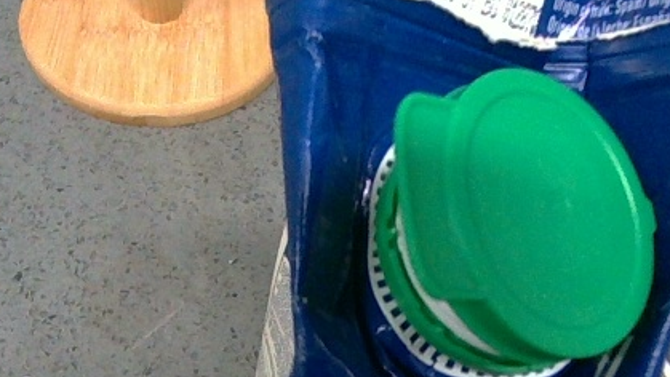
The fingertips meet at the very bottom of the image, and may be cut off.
Where does the green cap at (515, 222) sit relative to the end effector, in its frame, along all three axes? 0.1 centimetres right, 4.0 centimetres up and 2.8 centimetres back
